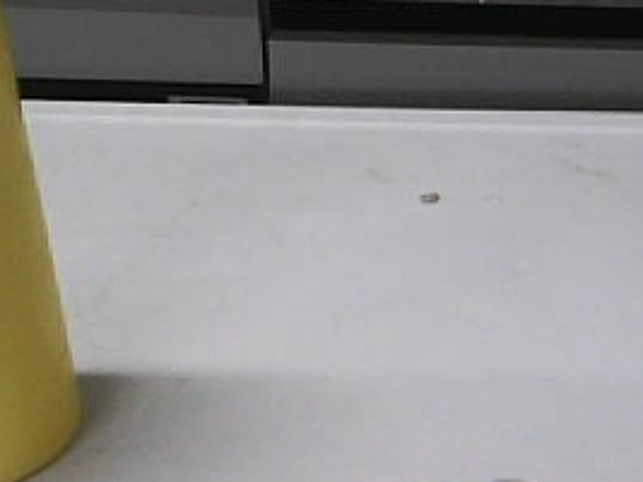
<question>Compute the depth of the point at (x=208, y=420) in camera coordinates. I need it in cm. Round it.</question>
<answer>38cm.</answer>
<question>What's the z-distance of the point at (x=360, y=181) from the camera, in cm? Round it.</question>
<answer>52cm.</answer>
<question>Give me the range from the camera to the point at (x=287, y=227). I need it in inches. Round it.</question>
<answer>19in.</answer>
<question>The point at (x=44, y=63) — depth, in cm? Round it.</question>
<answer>60cm.</answer>
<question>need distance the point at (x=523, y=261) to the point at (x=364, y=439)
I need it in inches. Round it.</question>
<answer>5in.</answer>
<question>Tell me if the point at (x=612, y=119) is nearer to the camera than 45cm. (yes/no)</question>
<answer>No.</answer>
